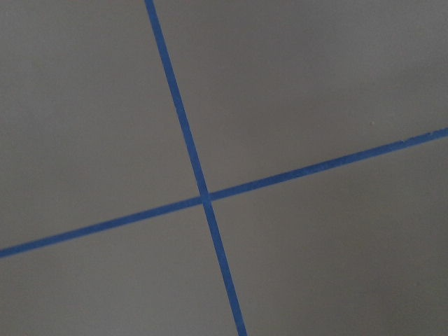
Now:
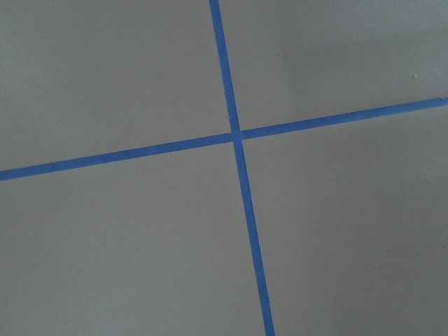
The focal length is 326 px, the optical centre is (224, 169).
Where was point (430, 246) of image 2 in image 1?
[405, 286]
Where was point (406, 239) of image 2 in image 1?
[379, 281]
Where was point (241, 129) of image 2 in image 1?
[209, 191]
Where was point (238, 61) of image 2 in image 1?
[200, 129]
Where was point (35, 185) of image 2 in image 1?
[30, 259]
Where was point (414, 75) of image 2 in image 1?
[372, 122]
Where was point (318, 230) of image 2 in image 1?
[291, 280]
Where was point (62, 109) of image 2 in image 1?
[47, 189]
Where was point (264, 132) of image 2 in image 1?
[231, 192]
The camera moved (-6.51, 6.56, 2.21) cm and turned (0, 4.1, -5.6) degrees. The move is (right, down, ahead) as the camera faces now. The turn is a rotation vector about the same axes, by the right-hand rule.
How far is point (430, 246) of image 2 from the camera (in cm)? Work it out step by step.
In image 1: (405, 286)
Lens distortion: small
Corrected for the turn = (405, 286) rotated by (0, -4.1, 5.6) degrees = (364, 297)
Shift in x = 364 - 430 = -66 px
Pixels from centre = 364 - 224 = 140 px
Depth = (focal length * move right - pixels from centre * move ahead) / shift = (326 * (-6.51) - 140 * 2.21) / (-66) = (-2122.26 - 309.4) / (-66) = -2431.66 / (-66) = 36.8 cm
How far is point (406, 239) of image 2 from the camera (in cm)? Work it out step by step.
In image 1: (379, 281)
Lens distortion: small
Corrected for the turn = (379, 281) rotated by (0, -4.1, 5.6) degrees = (340, 291)
Shift in x = 340 - 406 = -66 px
Pixels from centre = 340 - 224 = 116 px
Depth = (focal length * move right - pixels from centre * move ahead) / shift = (326 * (-6.51) - 116 * 2.21) / (-66) = (-2122.26 - 256.36) / (-66) = -2378.62 / (-66) = 36.0 cm
